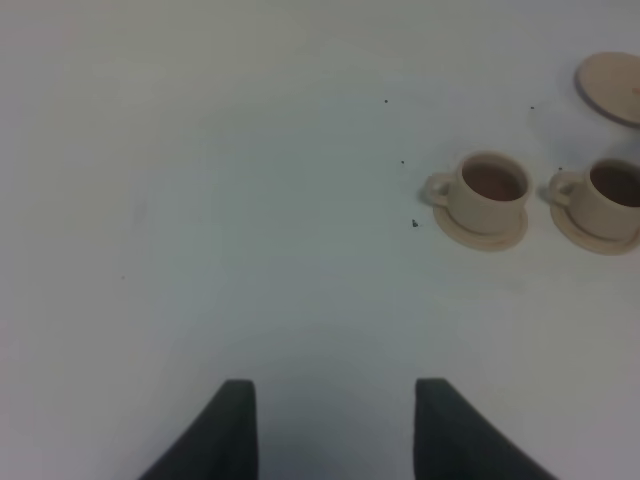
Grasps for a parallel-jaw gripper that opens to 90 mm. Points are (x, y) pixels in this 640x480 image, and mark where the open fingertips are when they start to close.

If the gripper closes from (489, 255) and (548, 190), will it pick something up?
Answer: No

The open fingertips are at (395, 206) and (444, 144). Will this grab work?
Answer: No

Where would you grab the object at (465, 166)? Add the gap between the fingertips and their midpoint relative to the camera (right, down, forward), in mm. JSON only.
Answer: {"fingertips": [[420, 182], [526, 223]], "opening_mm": 86, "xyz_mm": [114, -32, 471]}

